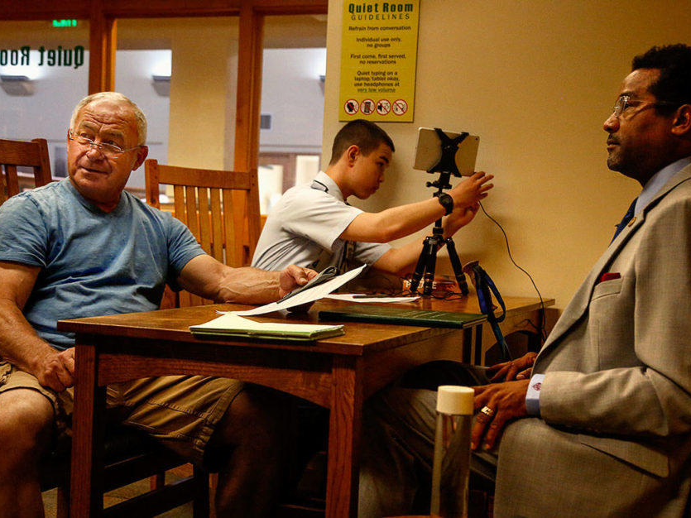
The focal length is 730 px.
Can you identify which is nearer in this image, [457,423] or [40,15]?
[457,423]

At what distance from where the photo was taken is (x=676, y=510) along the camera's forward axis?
1094 millimetres

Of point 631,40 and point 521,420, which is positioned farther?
point 631,40

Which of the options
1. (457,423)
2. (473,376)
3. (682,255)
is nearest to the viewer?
(457,423)

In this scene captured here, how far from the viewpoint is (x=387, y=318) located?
1.45m

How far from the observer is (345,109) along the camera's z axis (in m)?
2.70

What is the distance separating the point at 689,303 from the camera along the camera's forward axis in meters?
1.04

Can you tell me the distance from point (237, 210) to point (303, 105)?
8.69 ft

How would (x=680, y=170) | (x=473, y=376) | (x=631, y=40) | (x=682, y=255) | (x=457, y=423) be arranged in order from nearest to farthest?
(x=457, y=423)
(x=682, y=255)
(x=680, y=170)
(x=473, y=376)
(x=631, y=40)

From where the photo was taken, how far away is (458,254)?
8.67 feet

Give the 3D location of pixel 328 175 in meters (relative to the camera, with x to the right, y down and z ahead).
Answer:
(-0.06, -0.29, 2.54)

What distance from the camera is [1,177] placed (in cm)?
187

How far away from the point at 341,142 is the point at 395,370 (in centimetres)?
134

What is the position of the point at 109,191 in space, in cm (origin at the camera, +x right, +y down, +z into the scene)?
(-60, -17, 187)

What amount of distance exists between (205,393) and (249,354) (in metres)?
0.33

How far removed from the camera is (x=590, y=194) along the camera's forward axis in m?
2.49

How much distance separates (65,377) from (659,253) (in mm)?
1113

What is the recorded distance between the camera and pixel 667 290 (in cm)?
105

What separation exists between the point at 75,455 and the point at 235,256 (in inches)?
56.6

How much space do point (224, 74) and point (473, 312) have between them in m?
3.34

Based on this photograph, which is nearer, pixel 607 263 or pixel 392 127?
pixel 607 263

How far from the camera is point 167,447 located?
1.52 meters

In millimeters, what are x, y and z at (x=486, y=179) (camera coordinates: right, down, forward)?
(464, -264, 2400)
